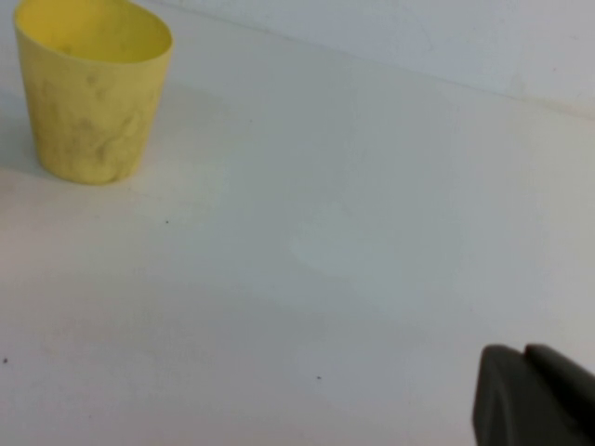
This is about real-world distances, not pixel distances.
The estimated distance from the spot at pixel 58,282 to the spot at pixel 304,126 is 24.3 cm.
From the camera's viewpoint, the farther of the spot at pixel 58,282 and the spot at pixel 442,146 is the spot at pixel 442,146.
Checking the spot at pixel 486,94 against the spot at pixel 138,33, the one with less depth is the spot at pixel 138,33.
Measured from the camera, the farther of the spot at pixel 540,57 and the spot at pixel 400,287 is the spot at pixel 540,57.
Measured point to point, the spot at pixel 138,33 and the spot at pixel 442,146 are 28.7 cm apart.
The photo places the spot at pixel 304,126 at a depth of 45.4 cm.
